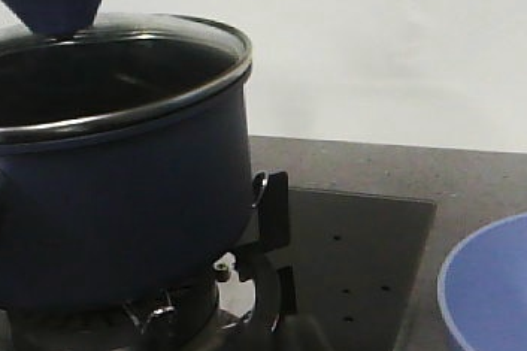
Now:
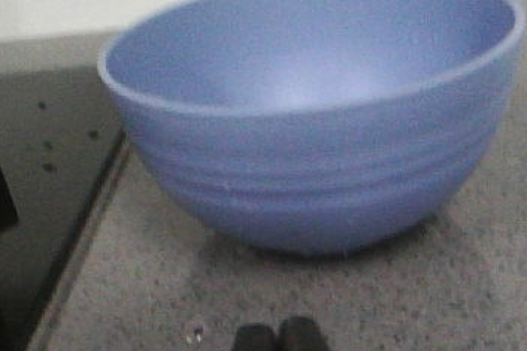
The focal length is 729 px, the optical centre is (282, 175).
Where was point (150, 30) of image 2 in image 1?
[473, 244]
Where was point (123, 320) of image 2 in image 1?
out of view
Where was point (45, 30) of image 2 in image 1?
[331, 137]
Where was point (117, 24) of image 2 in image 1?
[396, 142]
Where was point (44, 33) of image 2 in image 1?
[330, 139]
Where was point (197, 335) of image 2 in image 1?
out of view
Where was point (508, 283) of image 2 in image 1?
out of view
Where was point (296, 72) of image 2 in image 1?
out of view
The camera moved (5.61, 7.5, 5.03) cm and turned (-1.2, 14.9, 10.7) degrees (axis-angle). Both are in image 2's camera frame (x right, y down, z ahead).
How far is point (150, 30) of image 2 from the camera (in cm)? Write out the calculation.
In image 1: (473, 244)
Lens distortion: small
Without the rotation = (473, 244) rotated by (1.2, -14.9, -10.7) degrees = (288, 209)
Shift in y = 209 − 30 = 179 px
Pixels from centre = 209 − 175 = 34 px
Depth = (focal length × move down − pixels from centre × move ahead) ÷ shift = (729 × 7.5 − 34 × 5.03) ÷ 179 = (5467.5 − 171.02) ÷ 179 = 5296.48 ÷ 179 = 29.6 cm
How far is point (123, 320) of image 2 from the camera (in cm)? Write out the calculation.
In image 1: out of view, so can't triangulate
Estimated depth ≈ 25.0 cm
